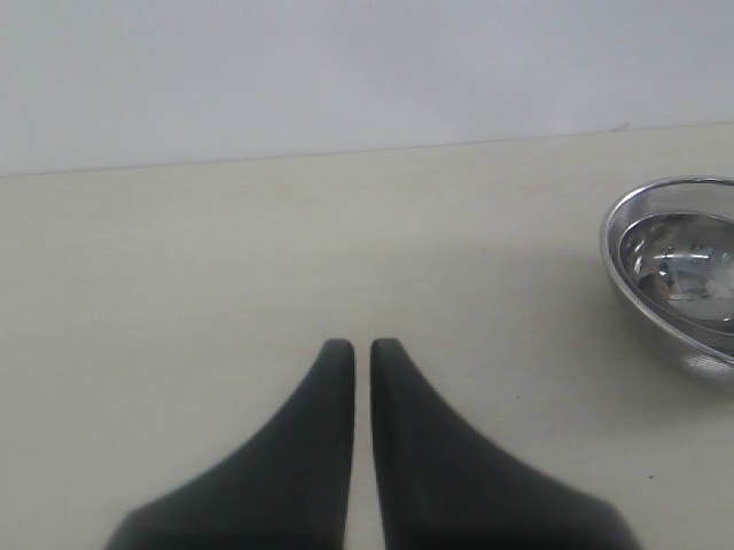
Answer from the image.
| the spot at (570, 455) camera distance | 41.3 cm |
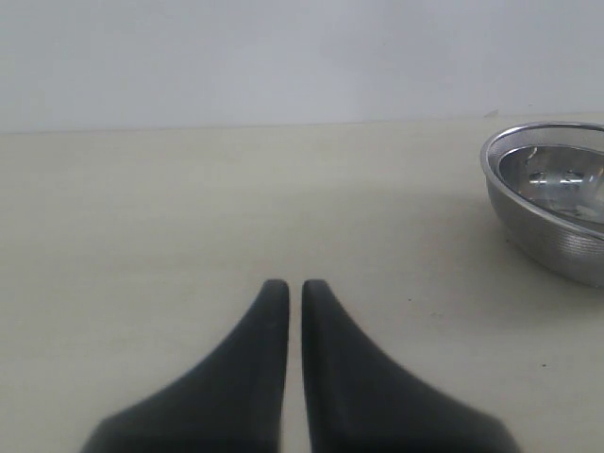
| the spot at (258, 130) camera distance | 66.5 cm |
